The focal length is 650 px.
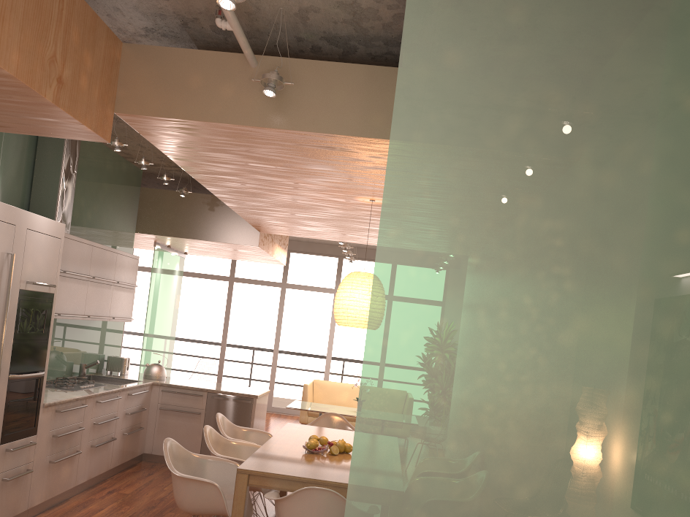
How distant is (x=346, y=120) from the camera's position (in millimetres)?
3640

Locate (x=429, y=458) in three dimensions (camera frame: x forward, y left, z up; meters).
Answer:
(2.38, -0.32, -0.75)

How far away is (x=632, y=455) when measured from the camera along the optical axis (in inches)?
91.9

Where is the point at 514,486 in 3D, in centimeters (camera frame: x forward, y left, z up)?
(235, -64, -85)

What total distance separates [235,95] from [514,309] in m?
2.09

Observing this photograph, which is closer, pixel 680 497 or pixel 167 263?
pixel 680 497

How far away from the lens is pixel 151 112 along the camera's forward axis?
3716 mm

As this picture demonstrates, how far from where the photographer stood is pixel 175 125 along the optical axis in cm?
384

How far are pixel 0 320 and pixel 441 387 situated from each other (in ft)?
10.5

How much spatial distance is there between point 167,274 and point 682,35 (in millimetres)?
8002

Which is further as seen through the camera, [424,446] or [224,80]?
[224,80]

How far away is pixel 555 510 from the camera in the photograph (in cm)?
233

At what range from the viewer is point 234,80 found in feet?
12.2

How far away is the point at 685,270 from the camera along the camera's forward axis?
7.89 feet

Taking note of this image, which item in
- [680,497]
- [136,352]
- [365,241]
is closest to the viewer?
[680,497]

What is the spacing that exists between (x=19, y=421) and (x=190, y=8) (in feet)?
9.99

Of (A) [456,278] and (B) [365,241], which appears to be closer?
(A) [456,278]

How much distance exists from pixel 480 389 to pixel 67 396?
4.13 meters

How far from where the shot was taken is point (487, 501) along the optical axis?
235 centimetres

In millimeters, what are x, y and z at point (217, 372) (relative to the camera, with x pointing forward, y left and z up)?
(12193, 2448, -2175)

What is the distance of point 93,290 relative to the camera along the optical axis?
6.20 m

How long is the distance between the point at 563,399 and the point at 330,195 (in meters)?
3.20

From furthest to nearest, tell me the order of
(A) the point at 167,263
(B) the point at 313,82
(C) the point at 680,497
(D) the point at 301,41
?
(A) the point at 167,263 > (D) the point at 301,41 > (B) the point at 313,82 > (C) the point at 680,497
